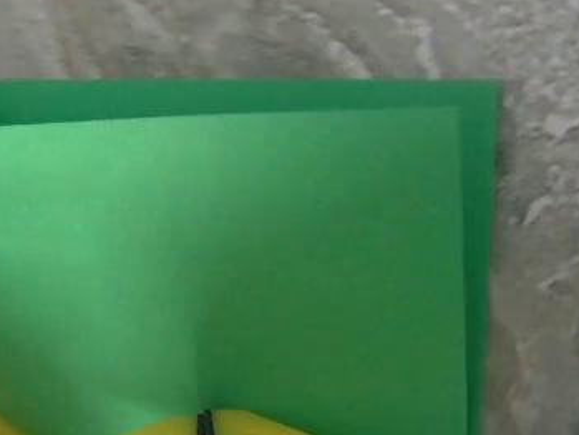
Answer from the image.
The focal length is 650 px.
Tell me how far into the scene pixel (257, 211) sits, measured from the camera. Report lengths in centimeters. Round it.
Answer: I'd say 8 centimeters.
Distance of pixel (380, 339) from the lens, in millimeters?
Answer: 78 millimeters from the camera.
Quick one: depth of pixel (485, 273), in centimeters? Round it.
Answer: 7 centimeters, roughly.
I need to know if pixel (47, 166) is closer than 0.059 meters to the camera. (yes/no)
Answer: No.
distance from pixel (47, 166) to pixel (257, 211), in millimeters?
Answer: Somewhere around 32 millimeters.
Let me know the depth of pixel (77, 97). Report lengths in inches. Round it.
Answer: The depth is 4 inches.
